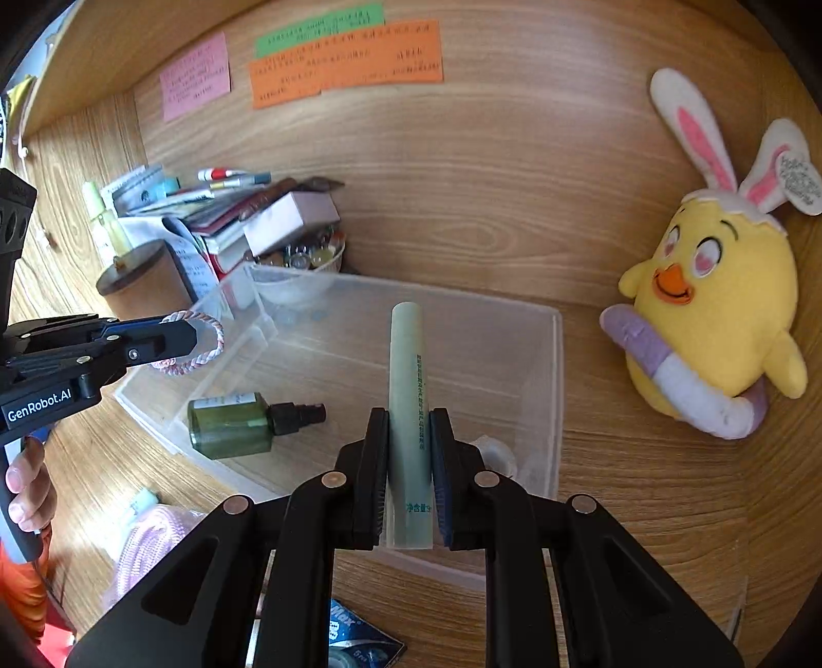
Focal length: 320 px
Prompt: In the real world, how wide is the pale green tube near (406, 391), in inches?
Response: 0.5 in.

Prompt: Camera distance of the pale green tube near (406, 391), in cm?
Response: 11.8 cm.

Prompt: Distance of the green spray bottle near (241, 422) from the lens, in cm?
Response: 17.6 cm.

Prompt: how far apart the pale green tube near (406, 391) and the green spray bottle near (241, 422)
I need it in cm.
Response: 12.2 cm.

